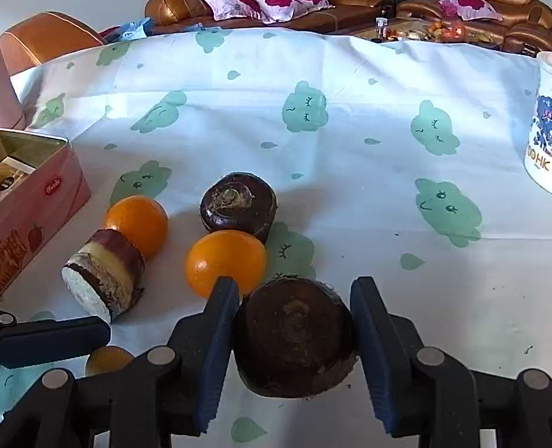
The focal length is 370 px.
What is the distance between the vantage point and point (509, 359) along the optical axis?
0.454 feet

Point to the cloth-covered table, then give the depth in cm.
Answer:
[466, 318], 15.9 cm

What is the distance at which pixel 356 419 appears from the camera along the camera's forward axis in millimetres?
131

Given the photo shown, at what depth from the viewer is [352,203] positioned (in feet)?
0.75

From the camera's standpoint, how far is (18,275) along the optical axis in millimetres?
195

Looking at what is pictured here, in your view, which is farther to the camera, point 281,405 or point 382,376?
point 281,405

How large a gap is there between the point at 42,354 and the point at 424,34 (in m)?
2.11

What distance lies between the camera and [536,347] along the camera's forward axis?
0.457ft

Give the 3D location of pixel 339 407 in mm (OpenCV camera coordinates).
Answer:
(25, 77, 136)

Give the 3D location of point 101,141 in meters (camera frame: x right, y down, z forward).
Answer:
(-0.172, -0.078, 0.321)

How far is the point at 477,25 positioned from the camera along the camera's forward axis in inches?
89.83

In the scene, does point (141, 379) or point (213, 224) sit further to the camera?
point (213, 224)

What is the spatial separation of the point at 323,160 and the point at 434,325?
15.4cm

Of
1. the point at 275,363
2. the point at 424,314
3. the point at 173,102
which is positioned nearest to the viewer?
the point at 275,363

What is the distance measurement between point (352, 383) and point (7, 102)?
18.18 inches

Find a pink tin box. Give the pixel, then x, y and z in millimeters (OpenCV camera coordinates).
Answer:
[9, 224], at (-166, 4, 182)

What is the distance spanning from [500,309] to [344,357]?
0.11 m

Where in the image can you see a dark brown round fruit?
(294,336)

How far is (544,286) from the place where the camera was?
6.49 inches

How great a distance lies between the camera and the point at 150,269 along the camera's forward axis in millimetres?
198
